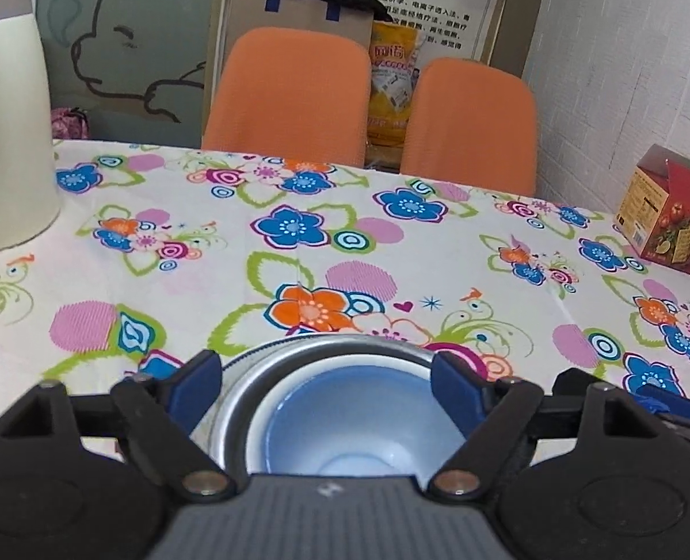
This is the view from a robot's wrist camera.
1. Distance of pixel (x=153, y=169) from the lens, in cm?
47.5 cm.
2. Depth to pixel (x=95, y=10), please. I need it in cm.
110.6 cm.
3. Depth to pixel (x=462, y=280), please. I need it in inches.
15.9 in.
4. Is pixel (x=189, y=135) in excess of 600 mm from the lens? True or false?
True.
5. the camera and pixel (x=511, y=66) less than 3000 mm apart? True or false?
True.
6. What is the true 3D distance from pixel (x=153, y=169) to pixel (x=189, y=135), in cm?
110.6 cm.
